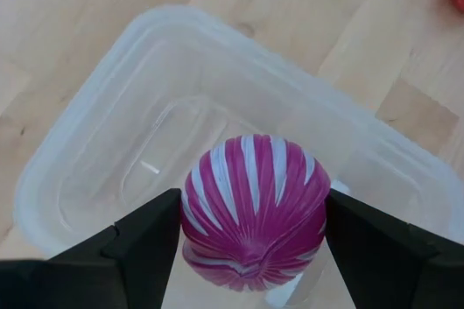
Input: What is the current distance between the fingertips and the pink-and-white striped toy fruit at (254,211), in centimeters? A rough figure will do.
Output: 2 centimeters
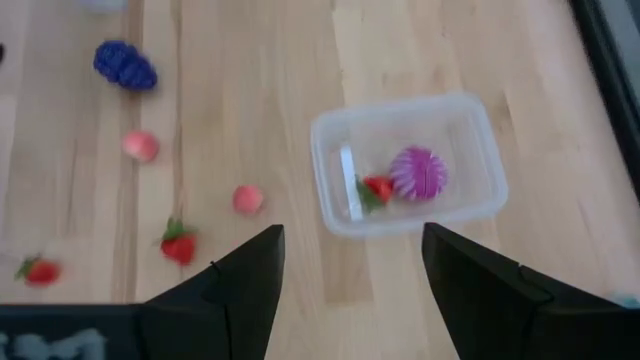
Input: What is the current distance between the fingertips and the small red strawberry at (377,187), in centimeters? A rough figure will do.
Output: 21 centimeters
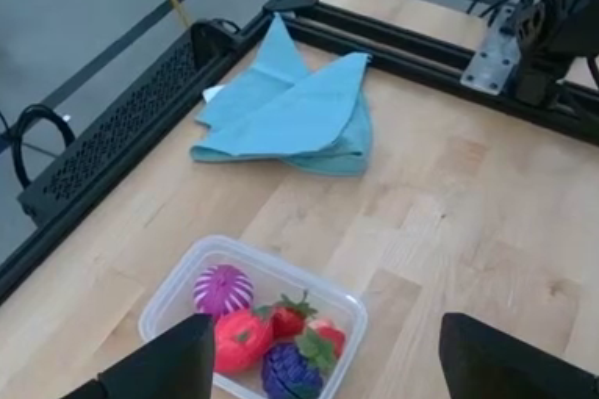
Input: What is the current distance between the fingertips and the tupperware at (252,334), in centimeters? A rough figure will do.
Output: 32 centimeters
